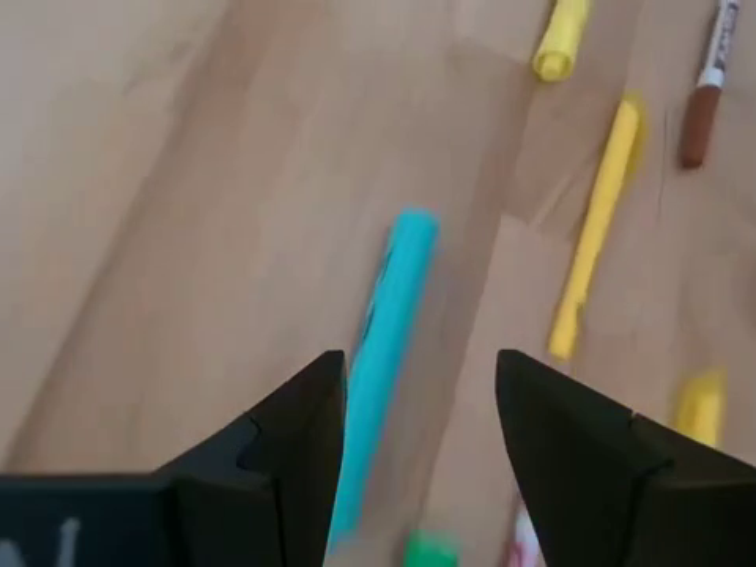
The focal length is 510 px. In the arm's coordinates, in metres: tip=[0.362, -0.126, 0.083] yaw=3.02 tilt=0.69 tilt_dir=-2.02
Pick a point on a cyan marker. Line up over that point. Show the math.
Cyan marker: pixel (383, 363)
Spot straight below the gripper: (354, 403)
Error right in the image ≈ 0.010 m
Error up in the image ≈ 0.015 m
Image right, in the arm's axes = (cos(yaw), sin(yaw)) = (cos(3.02), sin(3.02)) = (-0.993, 0.121)
Image up, in the arm's axes = (-sin(yaw), cos(yaw)) = (-0.121, -0.993)
Move = error right × image right + error up × image up = 0.010 × (-0.993, 0.121) + 0.015 × (-0.121, -0.993) = (-0.012, -0.014) m
New position = tip + move = (0.362, -0.126) + (-0.012, -0.014) = (0.350, -0.140) m
Length of the move = √((-0.012)² + (-0.014)²) = 0.018 m
Lined up to begin with (within 0.02 m)? 0.018 < 0.02, so yes
